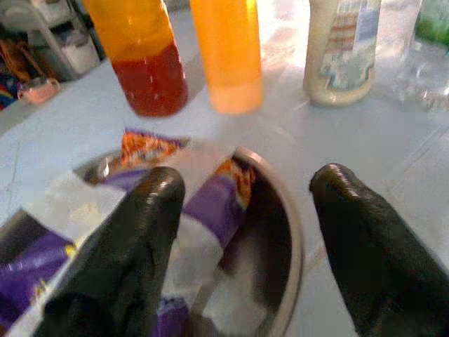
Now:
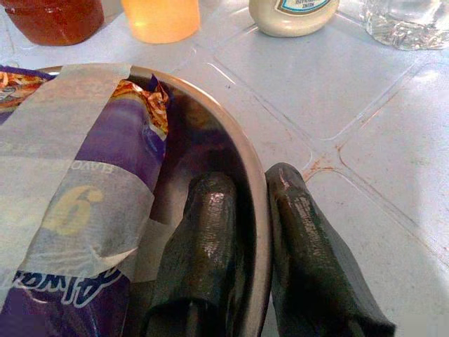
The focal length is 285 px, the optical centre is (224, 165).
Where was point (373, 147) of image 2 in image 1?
[415, 190]
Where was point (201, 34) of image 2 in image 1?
[264, 105]
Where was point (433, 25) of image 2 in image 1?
out of view
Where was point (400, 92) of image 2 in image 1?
[432, 148]
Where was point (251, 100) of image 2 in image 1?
[311, 155]
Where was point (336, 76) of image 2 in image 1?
[378, 136]
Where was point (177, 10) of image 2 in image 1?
[248, 91]
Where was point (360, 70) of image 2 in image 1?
[397, 130]
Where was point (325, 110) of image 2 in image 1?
[371, 162]
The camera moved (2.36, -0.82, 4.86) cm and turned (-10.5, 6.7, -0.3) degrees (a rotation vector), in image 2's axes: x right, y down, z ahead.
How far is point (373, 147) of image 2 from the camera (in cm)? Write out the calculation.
Same point in image 1: (415, 190)
Lens distortion: small
Corrected for the turn = (415, 190) rotated by (10.5, -6.7, 0.3) degrees = (370, 138)
Parallax in y = 138 - 147 = -9 px, too small to triangulate
Estimated depth ≈ 13.1 cm
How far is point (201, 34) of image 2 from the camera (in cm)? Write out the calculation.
Same point in image 1: (264, 105)
Lens distortion: small
Corrected for the turn = (264, 105) rotated by (10.5, -6.7, 0.3) degrees = (232, 49)
Parallax in x = 232 - 201 = 31 px
Pixels from centre = 232 - 224 = 8 px
Depth = (focal length * move right - pixels from centre * move ahead) / parallax = (285 * 2.36 - 8 * 4.86) / 31 = (672.6 - 38.88) / 31 = 633.72 / 31 = 20.4 cm
